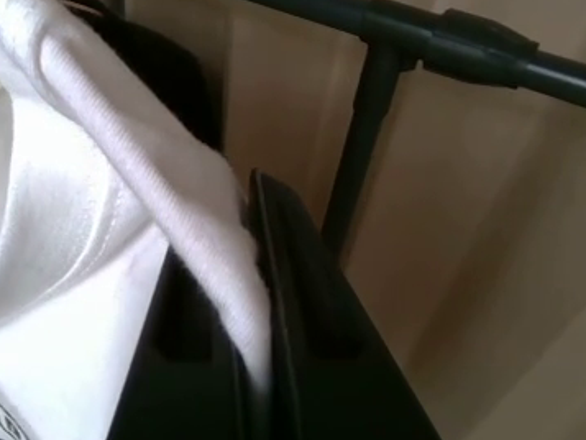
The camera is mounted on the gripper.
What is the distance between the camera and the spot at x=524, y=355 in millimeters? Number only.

622

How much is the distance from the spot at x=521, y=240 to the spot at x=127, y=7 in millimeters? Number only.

504

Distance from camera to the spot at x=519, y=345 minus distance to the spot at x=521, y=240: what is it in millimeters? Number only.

81

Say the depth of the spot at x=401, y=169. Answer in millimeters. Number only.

554

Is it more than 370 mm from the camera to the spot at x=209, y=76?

Yes

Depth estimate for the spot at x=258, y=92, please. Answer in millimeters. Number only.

598

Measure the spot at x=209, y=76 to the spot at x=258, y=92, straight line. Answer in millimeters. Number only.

72

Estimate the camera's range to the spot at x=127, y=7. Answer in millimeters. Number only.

624

